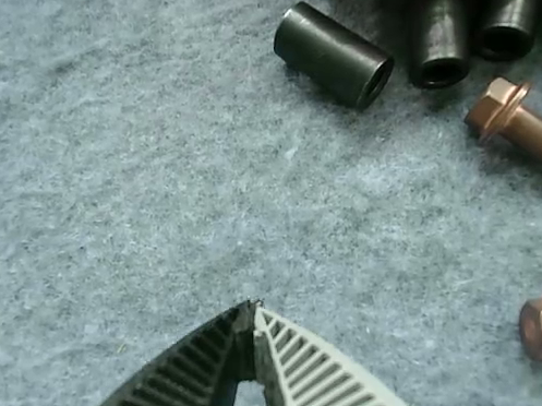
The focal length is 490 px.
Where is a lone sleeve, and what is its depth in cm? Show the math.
Pixel: (333, 55)
Edges: (279, 24), (382, 90)
Size in the image = sqrt((382 - 279)^2 + (90 - 24)^2) = 122 px
Real size: about 3.7 cm
Depth = focal length * real size / size in the image = 490 * 3.7 / 122 = 14.9 cm
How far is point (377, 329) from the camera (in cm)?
14.3
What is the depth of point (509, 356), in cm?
13.6
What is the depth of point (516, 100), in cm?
13.3
